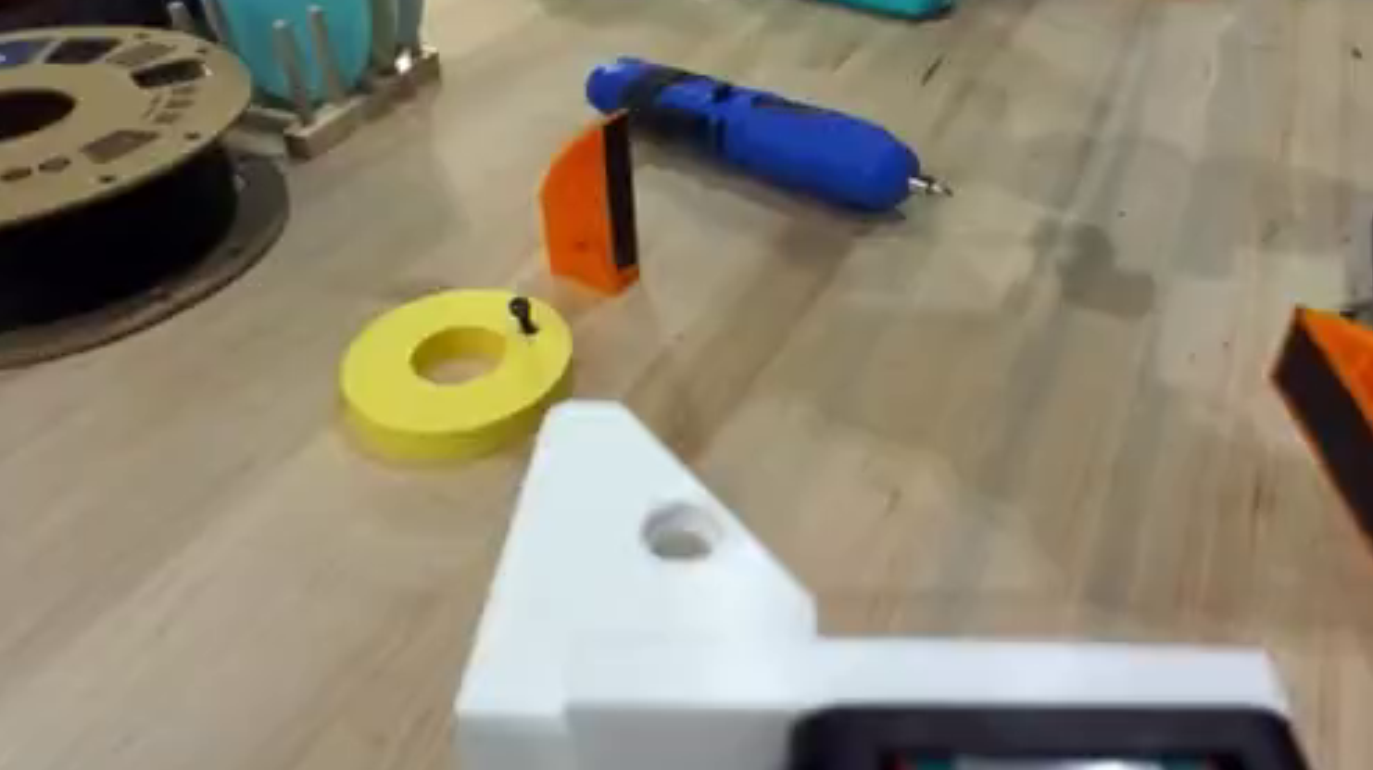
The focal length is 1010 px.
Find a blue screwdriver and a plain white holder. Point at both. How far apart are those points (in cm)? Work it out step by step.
Blue screwdriver: at (765, 132), depth ≈ 52.9 cm
Plain white holder: at (626, 585), depth ≈ 12.0 cm
Offset across the image ≈ 11.5 cm
Depth offset = 52.9 - 12.0 = 40.9 cm
Straight-line distance = √(offset across the image² + depth offset²) = √(11.5² + 40.9²) = 42.5 cm
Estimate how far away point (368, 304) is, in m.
0.45
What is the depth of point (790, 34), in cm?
72.8
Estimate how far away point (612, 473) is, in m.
0.14
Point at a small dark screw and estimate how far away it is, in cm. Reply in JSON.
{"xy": [518, 312], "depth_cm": 41.3}
